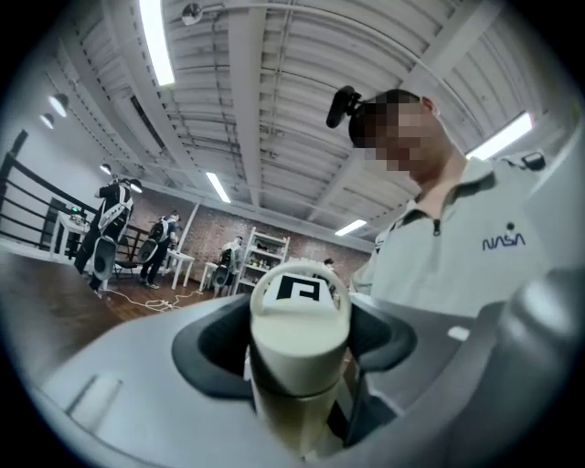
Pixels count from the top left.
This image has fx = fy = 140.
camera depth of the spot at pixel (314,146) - 193 cm
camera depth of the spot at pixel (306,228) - 443 cm
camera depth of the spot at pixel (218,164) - 280 cm
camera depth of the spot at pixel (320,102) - 127 cm
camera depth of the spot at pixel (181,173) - 316 cm
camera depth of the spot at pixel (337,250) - 449 cm
